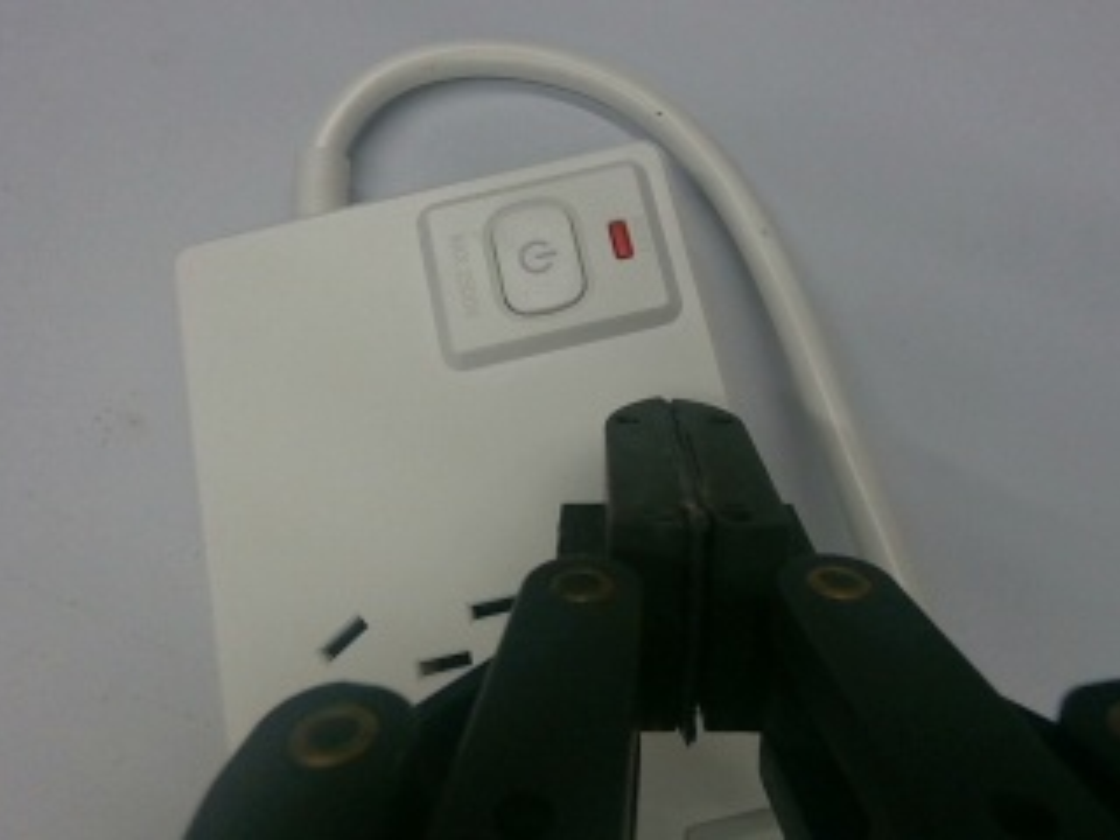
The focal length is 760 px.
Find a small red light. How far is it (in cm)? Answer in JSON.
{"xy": [621, 236], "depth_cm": 12.2}
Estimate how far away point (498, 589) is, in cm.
11.3
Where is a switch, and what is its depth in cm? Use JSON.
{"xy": [537, 253], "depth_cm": 12.1}
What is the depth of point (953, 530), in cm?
13.6
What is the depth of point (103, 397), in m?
0.148
